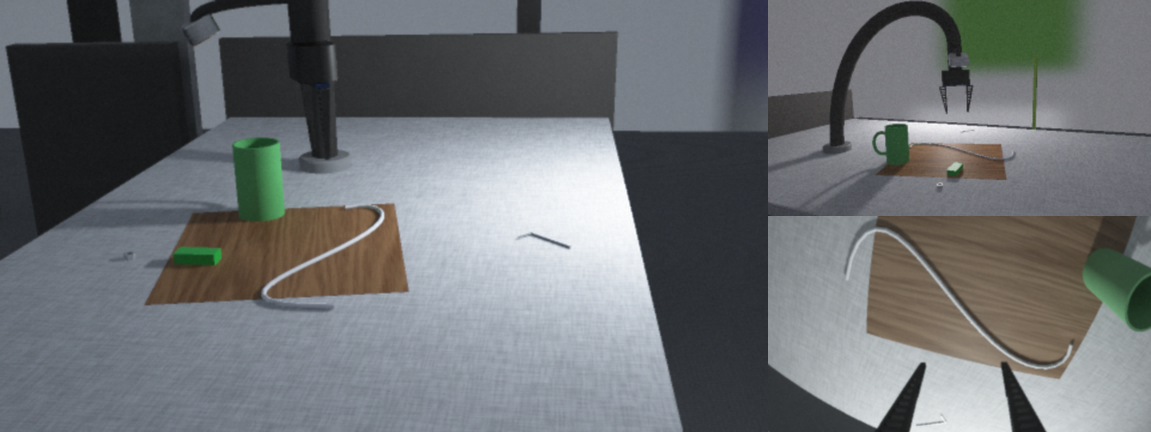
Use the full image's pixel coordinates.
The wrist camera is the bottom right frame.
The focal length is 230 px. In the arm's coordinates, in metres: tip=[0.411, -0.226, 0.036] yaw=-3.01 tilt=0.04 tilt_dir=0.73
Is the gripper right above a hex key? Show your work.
Hex key: at (934, 422)
Going straight down, the gripper lands at: (969, 301)
Error right in the picture ≈ -0.080 m
Error up in the picture ≈ -0.269 m
Picture right, in the arm's axes = (cos(yaw), sin(yaw)) = (cos(-3.01), sin(-3.01)) = (-0.991, -0.131)
Picture up, in the arm's axes = (-sin(yaw), cos(yaw)) = (0.131, -0.991)
Move = error right × picture right + error up × picture up = -0.080 × (-0.991, -0.131) + (-0.269) × (0.131, -0.991) = (0.044, 0.277) m
Target = tip + move = (0.411, -0.226) + (0.044, 0.277) = (0.455, 0.051) m
Length of the move = √(0.044² + 0.277²) = 0.280 m
Lined up (within 0.02 m)? 0.280 ≥ 0.02, so no
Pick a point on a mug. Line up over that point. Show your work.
Mug: at (1120, 284)
Going straight down, the gripper lands at: (969, 301)
Error right in the picture ≈ 0.156 m
Error up in the picture ≈ 0.058 m
Picture right, in the arm's axes = (cos(yaw), sin(yaw)) = (cos(-3.01), sin(-3.01)) = (-0.991, -0.131)
Picture up, in the arm's axes = (-sin(yaw), cos(yaw)) = (0.131, -0.991)
Move = error right × picture right + error up × picture up = 0.156 × (-0.991, -0.131) + 0.058 × (0.131, -0.991) = (-0.147, -0.078) m
Target = tip + move = (0.411, -0.226) + (-0.147, -0.078) = (0.264, -0.304) m
Length of the move = √((-0.147)² + (-0.078)²) = 0.166 m
Lined up before moving (within 0.02 m)? 0.166 ≥ 0.02, so no
